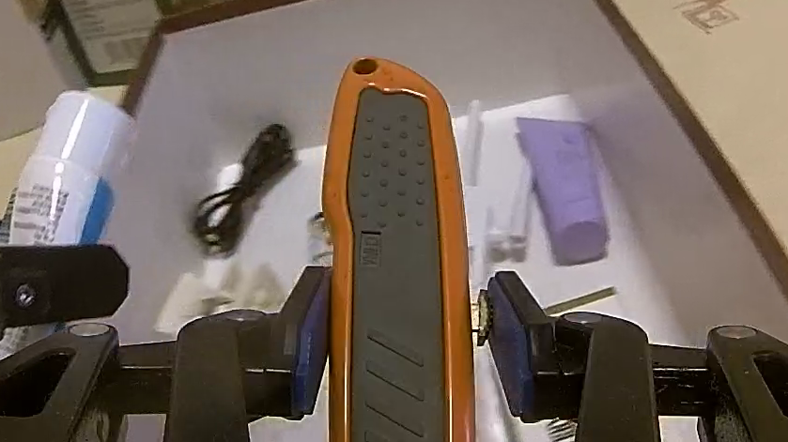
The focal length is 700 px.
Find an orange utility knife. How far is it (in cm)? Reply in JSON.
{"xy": [396, 277], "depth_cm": 13.3}
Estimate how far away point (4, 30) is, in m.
0.505
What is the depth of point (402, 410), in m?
0.114
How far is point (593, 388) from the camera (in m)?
0.078
